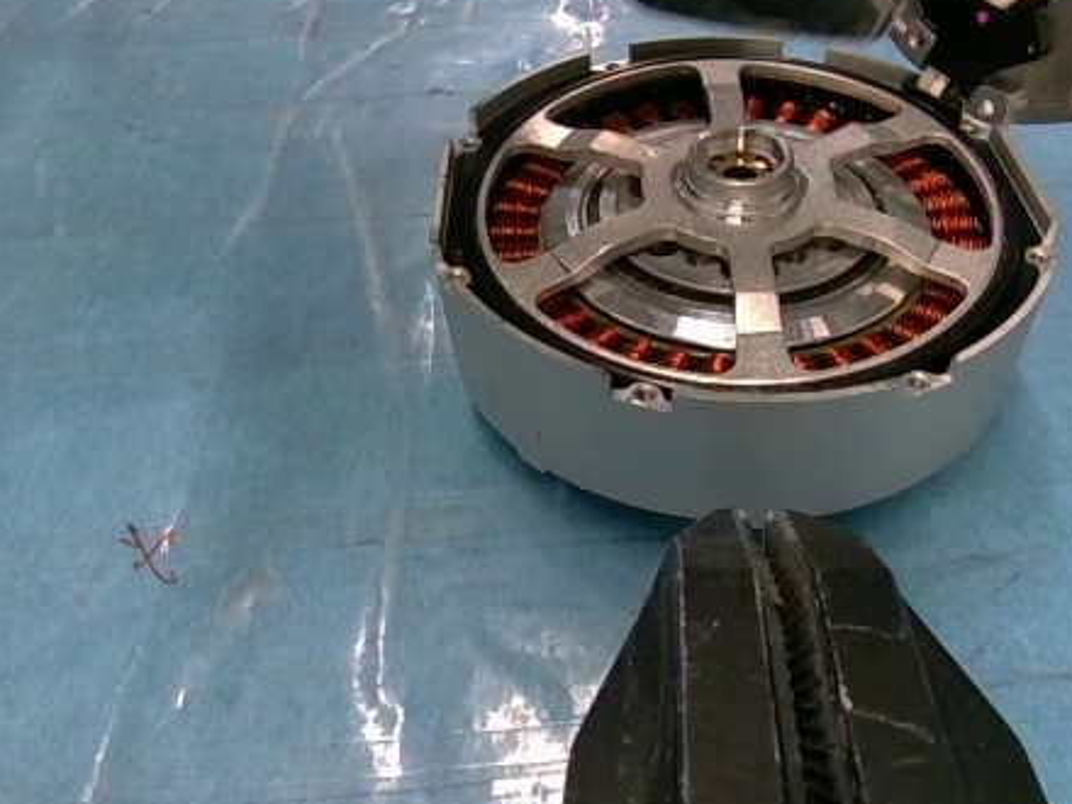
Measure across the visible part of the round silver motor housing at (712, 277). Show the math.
True size: about 8.1 cm
Endpoints: (439, 277), (1051, 277)
Size in the image = 1051 - 439 = 612 px
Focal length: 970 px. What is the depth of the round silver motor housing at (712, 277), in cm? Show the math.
Depth = focal length * true size / size in the image = 970 * 8.1 / 612 = 12.8 cm
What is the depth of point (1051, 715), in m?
0.121
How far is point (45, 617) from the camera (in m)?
0.128
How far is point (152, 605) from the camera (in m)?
0.129
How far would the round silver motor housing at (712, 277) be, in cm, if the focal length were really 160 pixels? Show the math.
Depth = focal length * true size / size in the image = 160 * 8.1 / 612 = 2.1 cm
